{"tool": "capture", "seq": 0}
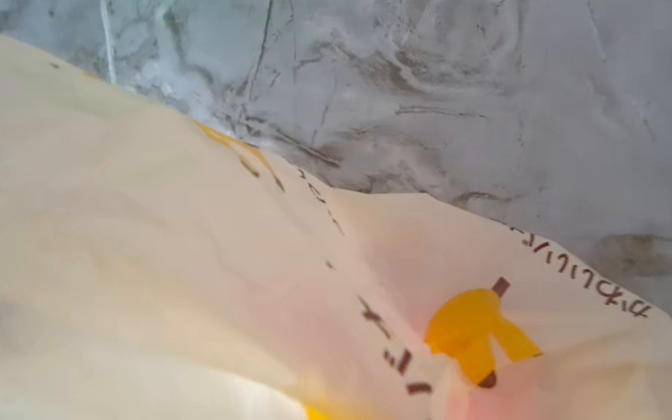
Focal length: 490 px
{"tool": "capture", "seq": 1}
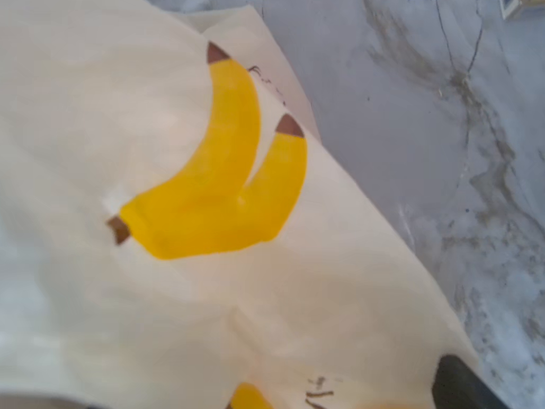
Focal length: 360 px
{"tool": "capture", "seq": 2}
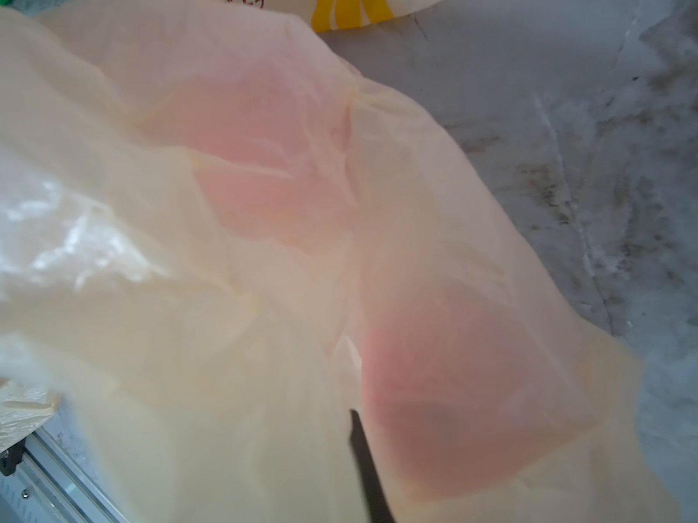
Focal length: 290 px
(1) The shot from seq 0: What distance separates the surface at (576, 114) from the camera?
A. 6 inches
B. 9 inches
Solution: B
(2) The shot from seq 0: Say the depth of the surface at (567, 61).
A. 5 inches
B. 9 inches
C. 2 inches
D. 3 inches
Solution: B
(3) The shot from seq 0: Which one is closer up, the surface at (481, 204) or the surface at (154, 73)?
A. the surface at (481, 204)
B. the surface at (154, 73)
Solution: A
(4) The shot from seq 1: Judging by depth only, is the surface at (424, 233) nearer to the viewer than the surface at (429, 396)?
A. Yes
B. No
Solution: B
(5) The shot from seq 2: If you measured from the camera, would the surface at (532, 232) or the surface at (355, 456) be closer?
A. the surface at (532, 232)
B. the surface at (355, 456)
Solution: B
